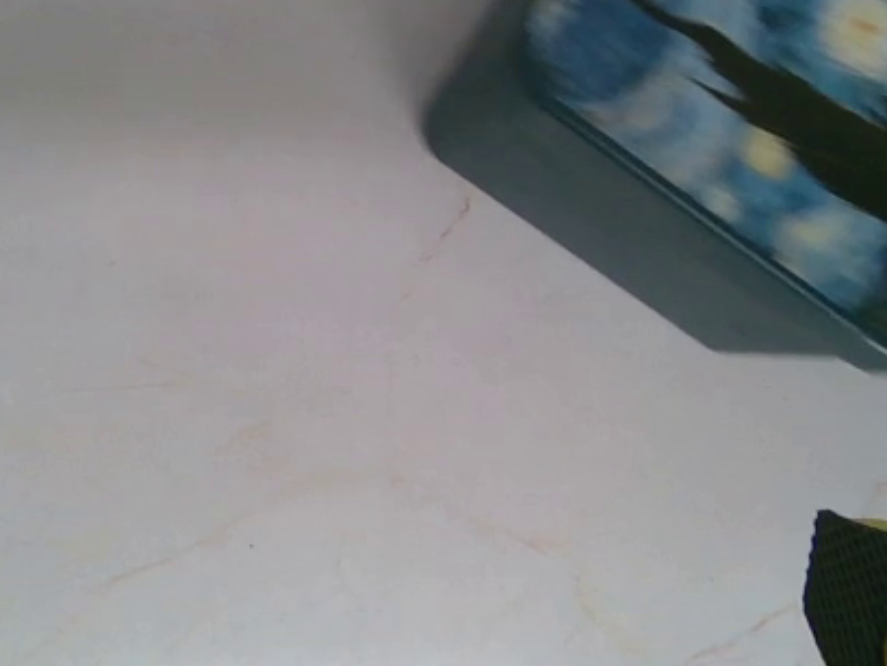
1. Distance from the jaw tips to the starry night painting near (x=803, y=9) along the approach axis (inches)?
About 4.9 inches along the axis.
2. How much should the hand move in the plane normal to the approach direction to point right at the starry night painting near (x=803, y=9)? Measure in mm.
Go 94 millimeters right and 38 millimeters up.
